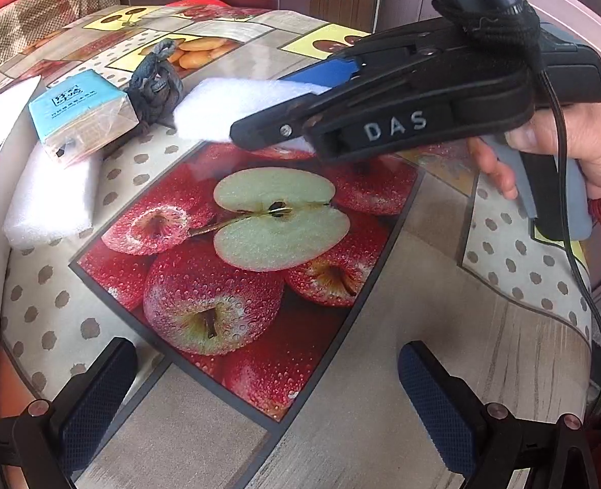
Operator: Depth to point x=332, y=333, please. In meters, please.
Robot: Around 0.117 m.
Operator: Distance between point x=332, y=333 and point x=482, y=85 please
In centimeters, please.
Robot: Somewhere around 10.1 cm.
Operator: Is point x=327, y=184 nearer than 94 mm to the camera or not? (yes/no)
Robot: no
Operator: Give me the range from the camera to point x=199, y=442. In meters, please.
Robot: It's roughly 0.089 m from the lens.
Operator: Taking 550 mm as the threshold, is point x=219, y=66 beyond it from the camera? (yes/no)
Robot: no
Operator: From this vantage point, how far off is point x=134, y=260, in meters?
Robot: It's 0.125 m away.
